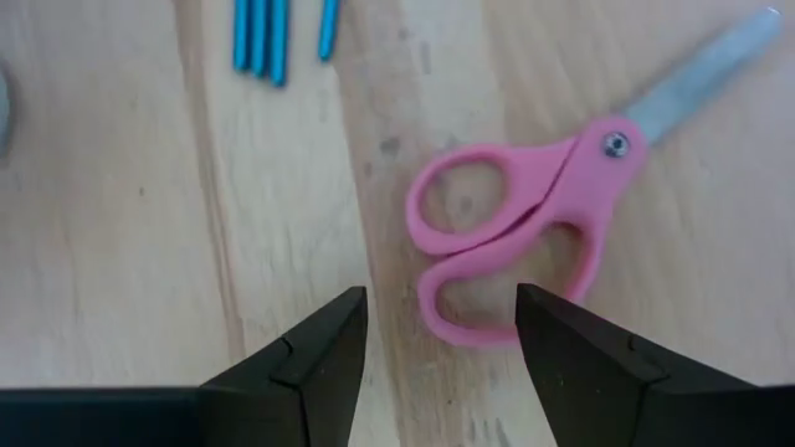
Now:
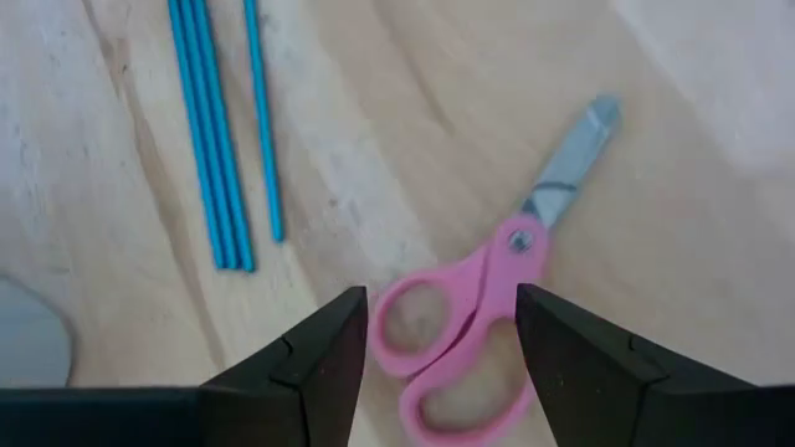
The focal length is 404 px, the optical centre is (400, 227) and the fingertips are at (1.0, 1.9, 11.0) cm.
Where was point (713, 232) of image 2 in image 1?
out of view
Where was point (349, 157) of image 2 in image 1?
out of view
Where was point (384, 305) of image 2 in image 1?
[427, 176]
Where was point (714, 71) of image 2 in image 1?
out of view
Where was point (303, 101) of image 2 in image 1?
out of view
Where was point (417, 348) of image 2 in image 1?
[455, 230]
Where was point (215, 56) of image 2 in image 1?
out of view
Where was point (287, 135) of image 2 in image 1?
out of view
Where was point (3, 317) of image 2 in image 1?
out of view
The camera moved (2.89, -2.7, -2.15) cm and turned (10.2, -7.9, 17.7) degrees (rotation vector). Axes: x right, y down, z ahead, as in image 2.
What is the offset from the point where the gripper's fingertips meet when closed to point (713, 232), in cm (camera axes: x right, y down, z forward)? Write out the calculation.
Same point in image 1: out of view, so can't triangulate
Estimated depth ~ 12.1 cm
Right of the camera = (x - centre x) * depth / focal length = (713 - 400) * 12.1 / 404 = 9.4 cm
Down from the camera = (y - centre y) * depth / focal length = (232 - 227) * 12.1 / 404 = 0.1 cm
From the fingertips = (right, down, depth) - fingertips = (9.4, 0.1, 12.1) - (1.0, 1.9, 11.0) = (8.4, -1.8, 1.1) cm
Would the fingertips close on that exact spot? no
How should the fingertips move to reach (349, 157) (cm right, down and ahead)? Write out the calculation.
Same point in image 1: out of view, so can't triangulate
Estimated depth ~ 15.1 cm
Right of the camera = (x - centre x) * depth / focal length = (349 - 400) * 15.1 / 404 = -1.9 cm
Down from the camera = (y - centre y) * depth / focal length = (157 - 227) * 15.1 / 404 = -2.6 cm
From the fingertips = (right, down, depth) - fingertips = (-1.9, -2.6, 15.1) - (1.0, 1.9, 11.0) = (-2.9, -4.5, 4.1) cm
Would the fingertips close on that exact spot? no
